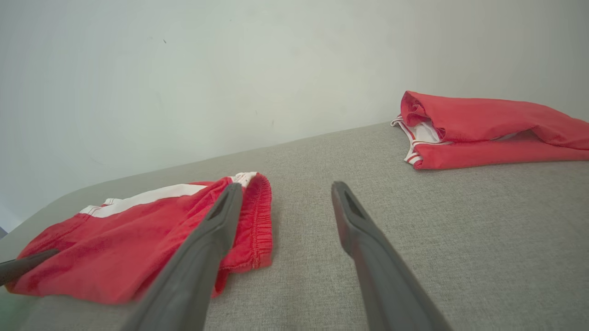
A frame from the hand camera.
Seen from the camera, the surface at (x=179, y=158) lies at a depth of 674 mm.
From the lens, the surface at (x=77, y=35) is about 517 mm away.
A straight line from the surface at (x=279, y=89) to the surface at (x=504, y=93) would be 556 mm long.
